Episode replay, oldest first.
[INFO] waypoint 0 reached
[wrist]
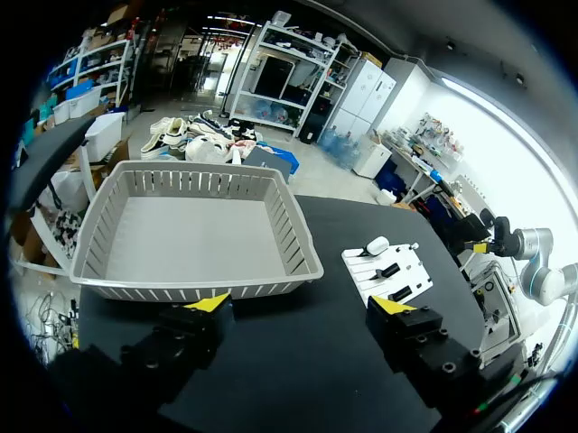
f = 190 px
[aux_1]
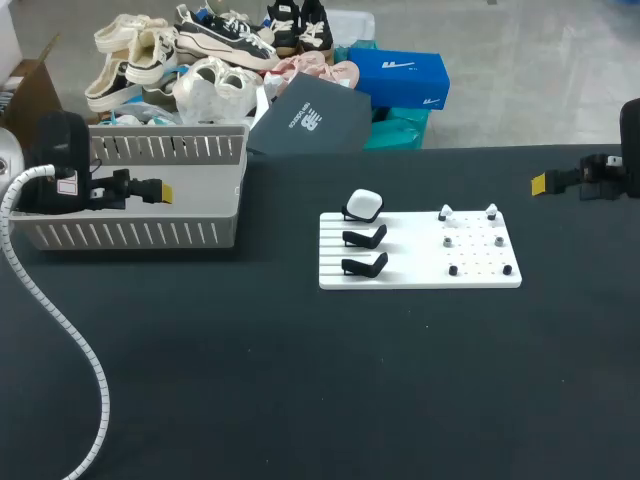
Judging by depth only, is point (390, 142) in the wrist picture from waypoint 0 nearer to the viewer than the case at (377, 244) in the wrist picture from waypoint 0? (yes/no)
no
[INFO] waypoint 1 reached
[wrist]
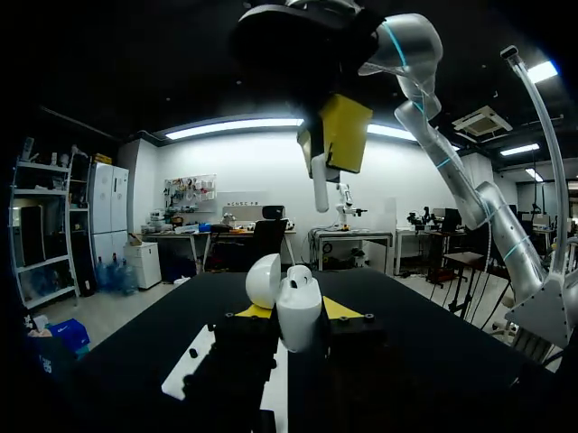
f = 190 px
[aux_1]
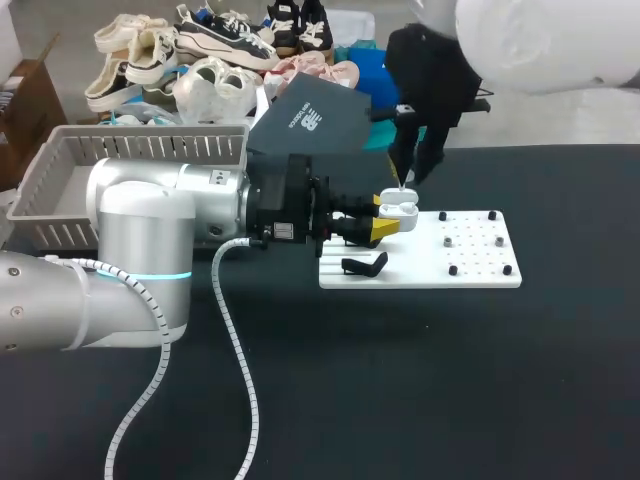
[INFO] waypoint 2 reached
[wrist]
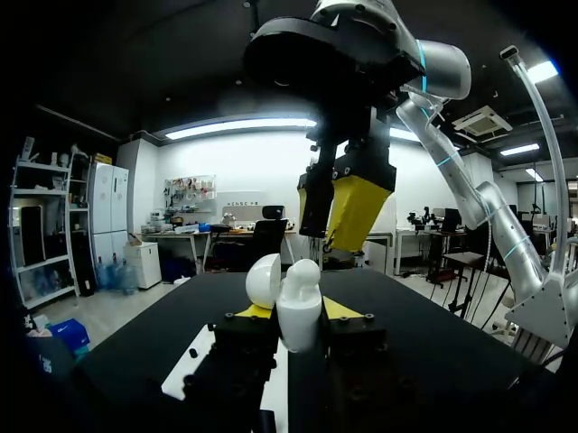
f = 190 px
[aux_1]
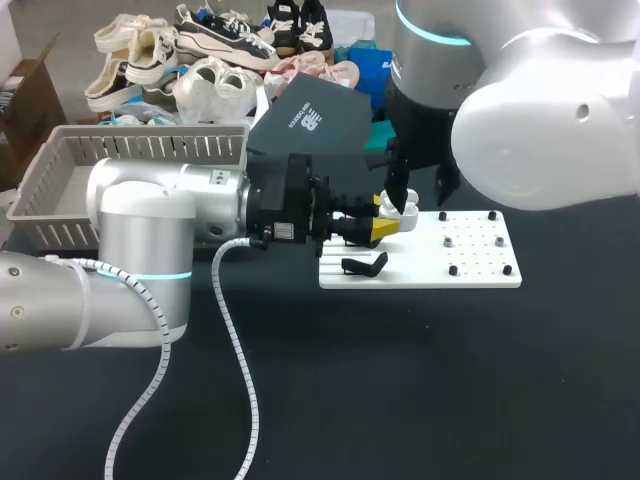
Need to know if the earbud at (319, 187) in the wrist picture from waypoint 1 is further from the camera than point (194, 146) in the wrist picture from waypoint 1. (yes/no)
no
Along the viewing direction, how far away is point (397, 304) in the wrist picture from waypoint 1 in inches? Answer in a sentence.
The camera is 15 inches from point (397, 304) in the wrist picture from waypoint 1.
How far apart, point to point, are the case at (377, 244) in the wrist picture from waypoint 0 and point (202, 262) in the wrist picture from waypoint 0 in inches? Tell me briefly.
Around 13 inches.
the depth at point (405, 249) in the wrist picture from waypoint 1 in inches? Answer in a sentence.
It's roughly 129 inches from the lens.
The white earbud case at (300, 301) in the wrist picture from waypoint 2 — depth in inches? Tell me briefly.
Around 3 inches.
